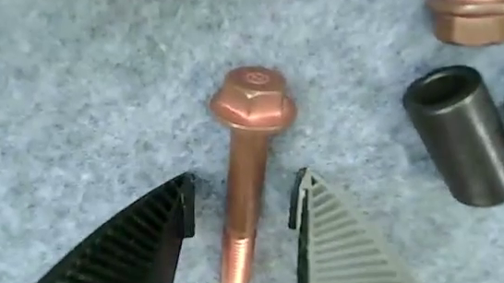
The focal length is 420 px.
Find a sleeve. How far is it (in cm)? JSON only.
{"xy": [460, 134], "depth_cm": 9.7}
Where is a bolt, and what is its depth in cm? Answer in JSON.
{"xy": [249, 139], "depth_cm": 10.5}
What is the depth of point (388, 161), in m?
0.118
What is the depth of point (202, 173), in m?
0.118
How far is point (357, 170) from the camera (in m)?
0.119
